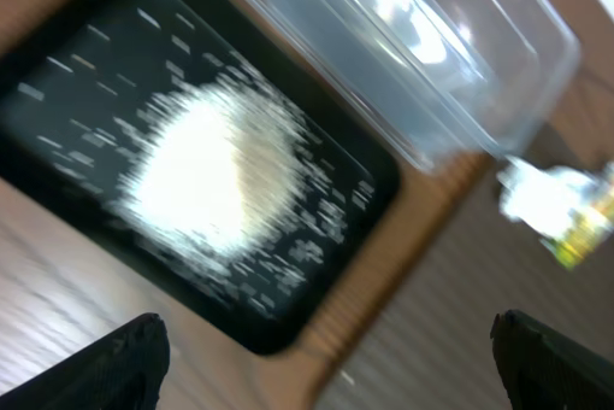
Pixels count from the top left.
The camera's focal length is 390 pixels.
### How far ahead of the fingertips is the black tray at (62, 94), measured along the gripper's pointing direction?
20.6 centimetres

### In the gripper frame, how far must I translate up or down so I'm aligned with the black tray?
up 1.4 centimetres

